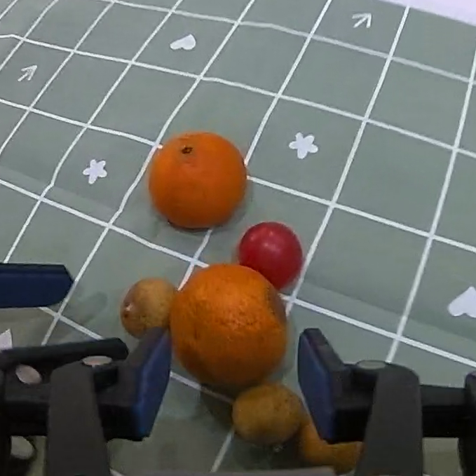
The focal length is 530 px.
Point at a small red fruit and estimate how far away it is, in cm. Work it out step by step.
Location: (272, 253)
Edges: (245, 233), (301, 270)
Apparent size = sqrt((301 - 245)^2 + (270 - 233)^2) = 67 px
True size: about 2.7 cm
Distance = focal length * true size / apparent size = 530 * 2.7 / 67 = 21.4 cm
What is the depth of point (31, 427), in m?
0.088
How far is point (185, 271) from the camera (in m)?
0.236
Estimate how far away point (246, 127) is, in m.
0.267
